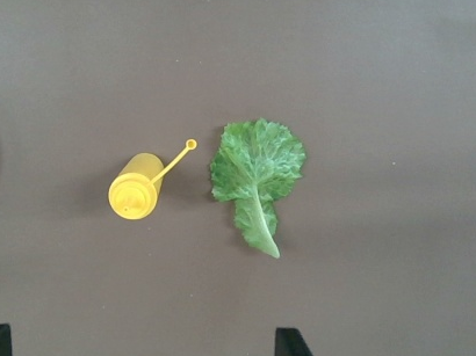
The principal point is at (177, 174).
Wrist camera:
The yellow squeeze bottle's position minus the fingertip position, in camera axes x right, y down, z forward, units of centimeters: what is it? (-2.8, -4.8, 26.4)
In centimeters, what are the coordinates of the green lettuce leaf in a camera-aligned frame (x right, y down, z forward) whose origin is the gripper's fingertip point? (11.1, -7.6, 39.1)
